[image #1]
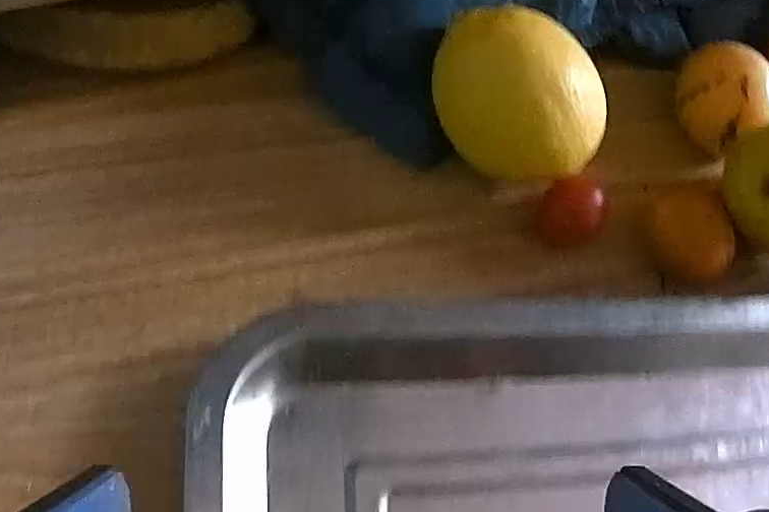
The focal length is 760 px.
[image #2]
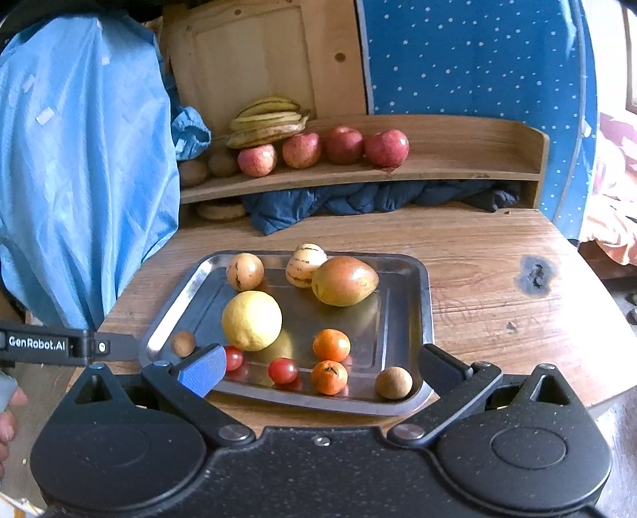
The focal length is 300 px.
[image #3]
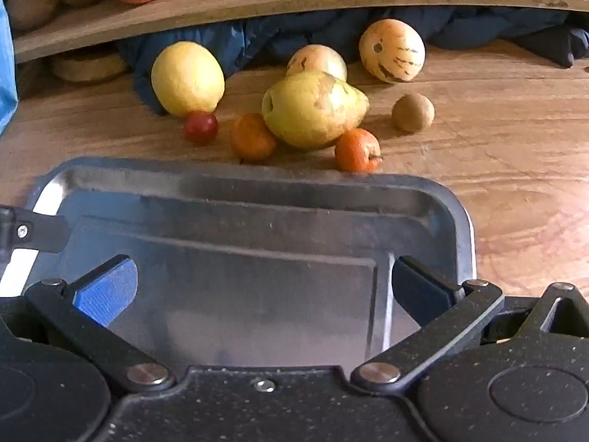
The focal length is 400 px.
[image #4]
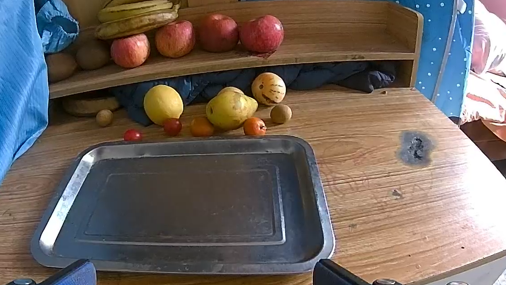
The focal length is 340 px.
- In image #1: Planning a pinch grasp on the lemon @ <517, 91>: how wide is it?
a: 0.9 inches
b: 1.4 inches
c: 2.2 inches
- c
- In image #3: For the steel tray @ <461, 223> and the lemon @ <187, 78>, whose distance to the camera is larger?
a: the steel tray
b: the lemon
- b
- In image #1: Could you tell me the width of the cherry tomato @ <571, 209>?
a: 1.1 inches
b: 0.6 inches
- a
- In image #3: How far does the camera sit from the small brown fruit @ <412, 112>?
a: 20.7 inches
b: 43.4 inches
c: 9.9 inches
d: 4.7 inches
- c
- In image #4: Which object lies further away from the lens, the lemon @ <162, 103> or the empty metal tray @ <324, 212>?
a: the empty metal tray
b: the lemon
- b
